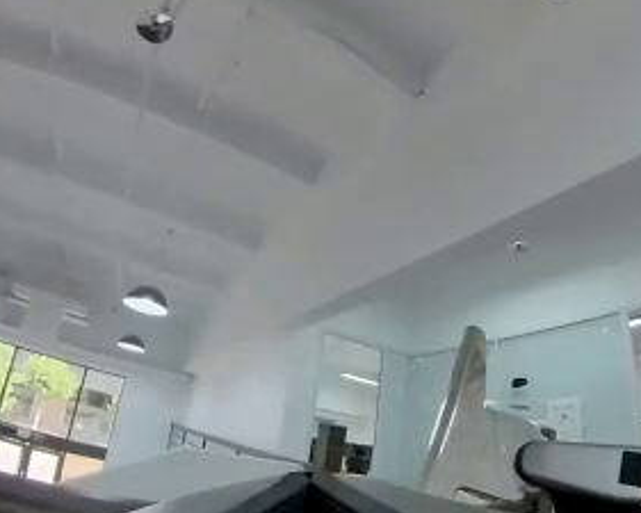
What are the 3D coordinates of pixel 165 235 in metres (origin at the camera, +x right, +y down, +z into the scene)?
(-2.123, -0.316, 4.519)

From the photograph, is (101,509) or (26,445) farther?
(26,445)

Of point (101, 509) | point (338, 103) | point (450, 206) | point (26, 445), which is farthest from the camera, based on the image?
point (26, 445)

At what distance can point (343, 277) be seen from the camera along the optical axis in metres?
2.58

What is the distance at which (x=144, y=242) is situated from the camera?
15.434ft

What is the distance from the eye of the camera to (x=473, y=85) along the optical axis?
1999mm

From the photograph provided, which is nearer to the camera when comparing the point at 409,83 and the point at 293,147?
the point at 409,83

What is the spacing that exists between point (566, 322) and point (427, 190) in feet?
6.54

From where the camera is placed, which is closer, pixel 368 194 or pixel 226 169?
pixel 368 194

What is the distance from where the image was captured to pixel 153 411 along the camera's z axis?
5740mm

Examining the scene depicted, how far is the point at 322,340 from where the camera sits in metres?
3.73

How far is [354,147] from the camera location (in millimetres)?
3169

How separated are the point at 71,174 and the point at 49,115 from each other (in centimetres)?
79.3

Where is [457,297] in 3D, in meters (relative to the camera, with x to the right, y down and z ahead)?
(1.599, 0.456, 3.882)

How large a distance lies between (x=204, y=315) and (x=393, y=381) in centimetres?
360.0

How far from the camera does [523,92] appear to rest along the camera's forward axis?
1631 millimetres

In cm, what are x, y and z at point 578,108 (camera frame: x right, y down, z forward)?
(114.4, -69.1, 132.5)

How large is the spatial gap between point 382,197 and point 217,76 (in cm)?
170.1

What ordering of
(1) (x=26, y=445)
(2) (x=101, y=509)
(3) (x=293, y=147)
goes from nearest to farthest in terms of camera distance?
(2) (x=101, y=509), (3) (x=293, y=147), (1) (x=26, y=445)

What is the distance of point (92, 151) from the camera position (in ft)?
11.21

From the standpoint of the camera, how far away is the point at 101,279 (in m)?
5.29

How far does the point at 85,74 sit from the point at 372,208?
280.7 cm

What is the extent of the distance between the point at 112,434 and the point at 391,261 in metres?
6.29
